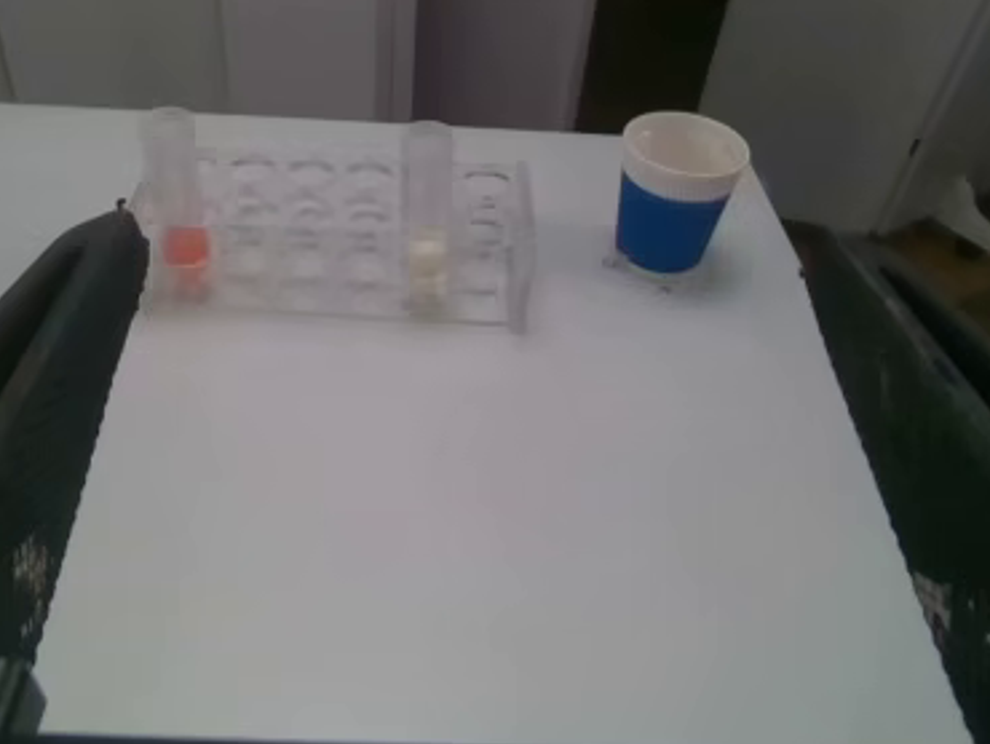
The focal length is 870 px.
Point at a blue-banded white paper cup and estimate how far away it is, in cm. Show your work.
Position in the image: (686, 153)
Endpoints: (676, 272), (689, 112)
Size in pixels = sqrt((689 - 676)^2 + (272 - 112)^2) = 161 px
Real size: about 10.3 cm
Depth = focal length * real size / size in pixels = 870 * 10.3 / 161 = 55.7 cm
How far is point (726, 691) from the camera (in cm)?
36.6
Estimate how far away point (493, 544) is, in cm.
41.9
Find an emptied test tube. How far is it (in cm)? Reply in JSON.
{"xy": [429, 148], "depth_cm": 48.3}
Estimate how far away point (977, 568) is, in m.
0.085
